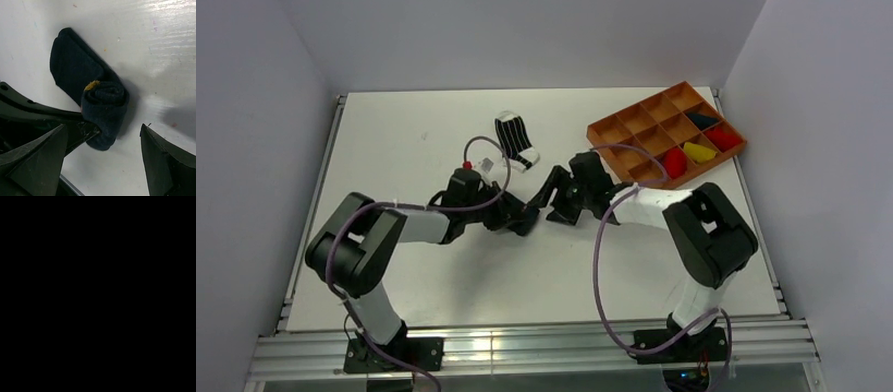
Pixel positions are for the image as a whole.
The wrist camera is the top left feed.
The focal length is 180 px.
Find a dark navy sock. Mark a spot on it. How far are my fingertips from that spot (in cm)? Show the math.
Where the fingertips would meet: pixel (103, 130), depth ≈ 14.9 cm
Dark navy sock: pixel (75, 63), depth ≈ 20.3 cm
Forward = object depth - fingertip depth = 20.3 - 14.9 = 5.4 cm
Right of the fingertips ≈ -3.4 cm
Down from the fingertips ≈ -6.9 cm
Distance = √(forward² + right² + down²) = √(5.4² + (-3.4)² + (-6.9)²) = 9.4 cm
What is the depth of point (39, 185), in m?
0.09
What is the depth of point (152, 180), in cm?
10.8
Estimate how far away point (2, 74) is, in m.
0.53
